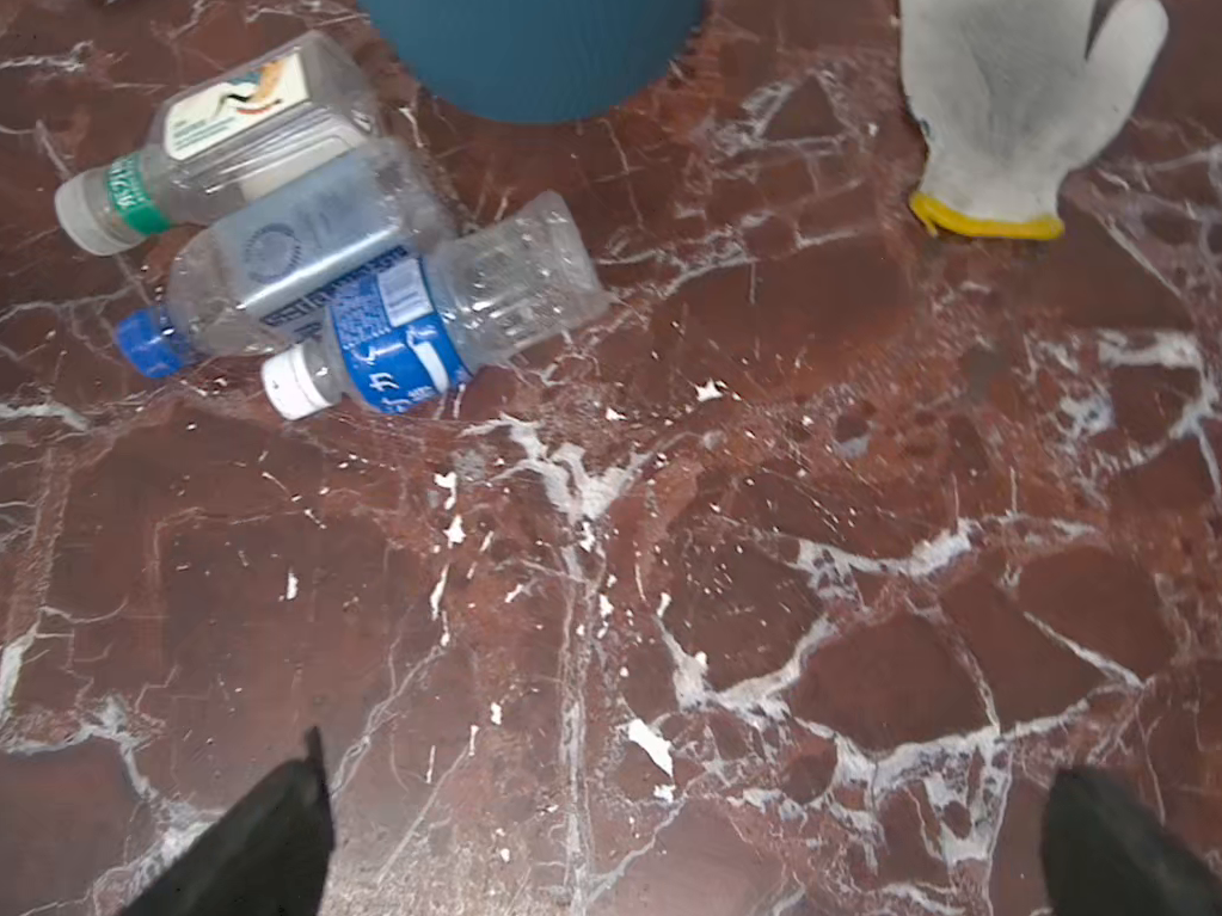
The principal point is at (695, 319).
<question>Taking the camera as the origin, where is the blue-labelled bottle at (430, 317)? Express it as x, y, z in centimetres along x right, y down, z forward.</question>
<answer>[-11.0, -1.0, 36.2]</answer>
